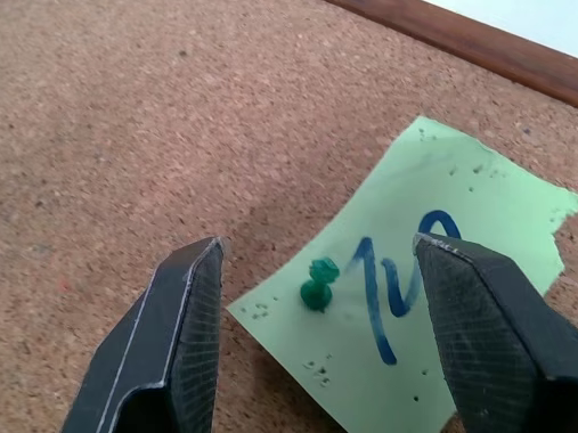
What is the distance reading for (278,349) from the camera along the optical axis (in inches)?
4.04

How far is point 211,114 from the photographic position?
0.15m

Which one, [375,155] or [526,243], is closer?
[526,243]

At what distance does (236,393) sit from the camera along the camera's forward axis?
98mm

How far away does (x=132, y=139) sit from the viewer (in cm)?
14.6

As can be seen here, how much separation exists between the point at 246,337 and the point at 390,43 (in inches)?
4.58

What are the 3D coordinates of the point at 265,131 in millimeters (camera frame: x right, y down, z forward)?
(-8, -27, 143)

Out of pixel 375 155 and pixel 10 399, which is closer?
pixel 10 399

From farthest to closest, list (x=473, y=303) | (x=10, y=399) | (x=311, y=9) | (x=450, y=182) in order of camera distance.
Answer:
(x=311, y=9) > (x=450, y=182) > (x=10, y=399) > (x=473, y=303)

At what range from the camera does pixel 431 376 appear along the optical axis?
0.316 ft

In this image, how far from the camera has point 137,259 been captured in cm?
12.0

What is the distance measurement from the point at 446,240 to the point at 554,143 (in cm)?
5.9

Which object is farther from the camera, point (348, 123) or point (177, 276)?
point (348, 123)

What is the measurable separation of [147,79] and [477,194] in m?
0.12

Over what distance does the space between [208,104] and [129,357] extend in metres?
0.11

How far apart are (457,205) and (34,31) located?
18.6cm

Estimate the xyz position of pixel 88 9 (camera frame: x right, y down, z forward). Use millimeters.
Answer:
(-89, -91, 195)

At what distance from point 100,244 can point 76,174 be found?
3.0 cm

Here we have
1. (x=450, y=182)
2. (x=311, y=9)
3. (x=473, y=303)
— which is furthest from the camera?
(x=311, y=9)

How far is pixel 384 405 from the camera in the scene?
0.308ft

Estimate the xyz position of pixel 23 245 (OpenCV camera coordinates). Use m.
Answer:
(-0.077, 0.008, 0.126)

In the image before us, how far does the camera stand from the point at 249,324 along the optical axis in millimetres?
107

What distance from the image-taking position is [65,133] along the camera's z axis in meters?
0.15
